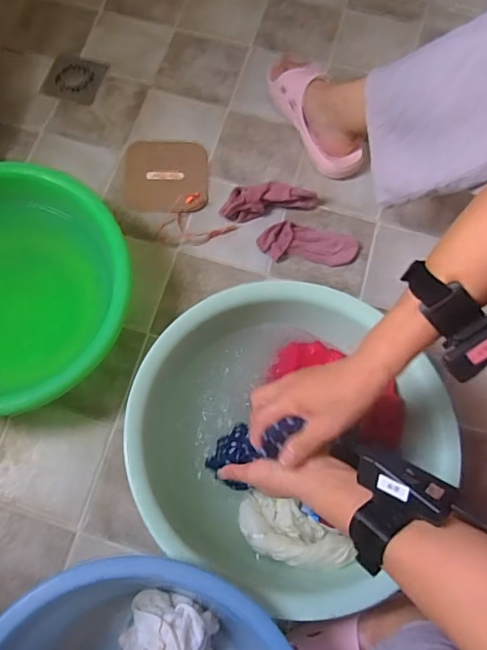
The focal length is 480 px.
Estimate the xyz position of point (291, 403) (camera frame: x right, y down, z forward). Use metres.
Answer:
(0.039, 0.077, 0.452)

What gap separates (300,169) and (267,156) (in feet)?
0.20

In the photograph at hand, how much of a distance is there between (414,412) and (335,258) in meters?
0.28

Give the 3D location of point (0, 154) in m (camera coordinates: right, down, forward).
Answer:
(-0.431, -0.290, 0.804)

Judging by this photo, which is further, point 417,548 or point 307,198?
point 307,198

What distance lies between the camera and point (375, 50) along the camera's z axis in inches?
38.45

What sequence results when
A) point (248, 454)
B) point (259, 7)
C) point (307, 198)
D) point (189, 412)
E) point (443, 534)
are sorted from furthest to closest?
point (259, 7) > point (307, 198) > point (189, 412) > point (248, 454) > point (443, 534)

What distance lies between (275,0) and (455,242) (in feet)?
2.81

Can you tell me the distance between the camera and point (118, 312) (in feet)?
2.01

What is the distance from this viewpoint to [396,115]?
0.69 meters

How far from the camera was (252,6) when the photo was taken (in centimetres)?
99.9

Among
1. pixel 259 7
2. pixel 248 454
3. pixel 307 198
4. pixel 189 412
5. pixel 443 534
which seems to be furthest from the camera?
pixel 259 7

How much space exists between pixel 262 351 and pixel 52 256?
1.152 feet

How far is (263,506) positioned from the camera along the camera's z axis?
0.59 m

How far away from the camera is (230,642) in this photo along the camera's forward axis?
0.58 m

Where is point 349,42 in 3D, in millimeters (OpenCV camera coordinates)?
(184, -524, 986)

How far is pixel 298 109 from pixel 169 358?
50.6cm

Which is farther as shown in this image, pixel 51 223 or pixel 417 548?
pixel 51 223

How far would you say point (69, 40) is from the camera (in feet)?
3.11

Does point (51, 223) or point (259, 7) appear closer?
point (51, 223)

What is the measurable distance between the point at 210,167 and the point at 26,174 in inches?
12.19

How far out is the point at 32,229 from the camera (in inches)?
27.58

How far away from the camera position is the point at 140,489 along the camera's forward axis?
51.6cm
